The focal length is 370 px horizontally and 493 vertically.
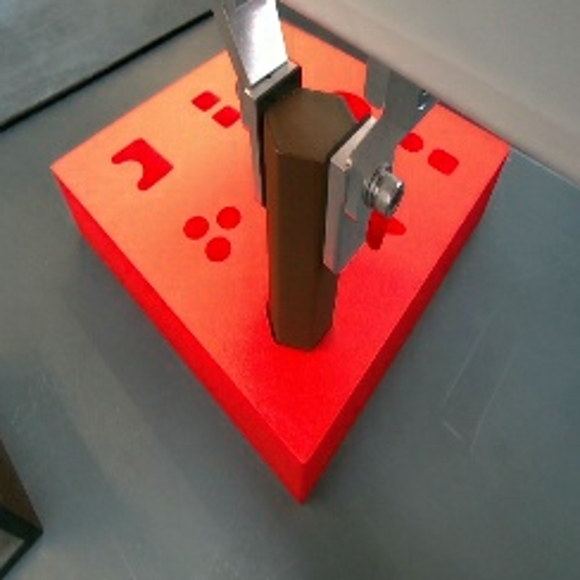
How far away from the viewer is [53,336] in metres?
0.25

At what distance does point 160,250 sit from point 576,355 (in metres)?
0.27

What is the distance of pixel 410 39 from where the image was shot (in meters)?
0.07

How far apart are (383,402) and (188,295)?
125 millimetres

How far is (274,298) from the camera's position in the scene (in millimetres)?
171

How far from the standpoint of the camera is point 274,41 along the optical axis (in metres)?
0.13

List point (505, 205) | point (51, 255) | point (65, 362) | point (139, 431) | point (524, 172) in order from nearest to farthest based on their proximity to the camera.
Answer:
point (139, 431) → point (65, 362) → point (51, 255) → point (505, 205) → point (524, 172)

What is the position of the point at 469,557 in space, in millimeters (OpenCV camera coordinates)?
(92, 102, 187)

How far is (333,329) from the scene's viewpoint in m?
0.19

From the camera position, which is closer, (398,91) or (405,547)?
(398,91)

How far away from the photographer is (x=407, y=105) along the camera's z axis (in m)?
0.10

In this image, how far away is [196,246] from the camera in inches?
8.57

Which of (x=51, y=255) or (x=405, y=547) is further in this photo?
(x=51, y=255)

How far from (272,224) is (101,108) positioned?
0.31 m

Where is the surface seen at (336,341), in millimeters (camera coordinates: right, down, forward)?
(24, 20, 189)

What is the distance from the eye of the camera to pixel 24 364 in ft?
0.78

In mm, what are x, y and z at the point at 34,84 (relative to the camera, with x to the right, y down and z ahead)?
(-253, -153, 363)

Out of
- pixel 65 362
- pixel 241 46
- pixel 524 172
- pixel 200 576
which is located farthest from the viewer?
pixel 524 172

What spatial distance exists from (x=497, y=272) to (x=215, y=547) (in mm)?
238

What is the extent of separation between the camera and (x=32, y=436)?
0.706 ft

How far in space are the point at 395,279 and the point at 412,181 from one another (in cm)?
6.6

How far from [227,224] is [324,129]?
0.11 metres

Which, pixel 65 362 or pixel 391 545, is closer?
pixel 391 545
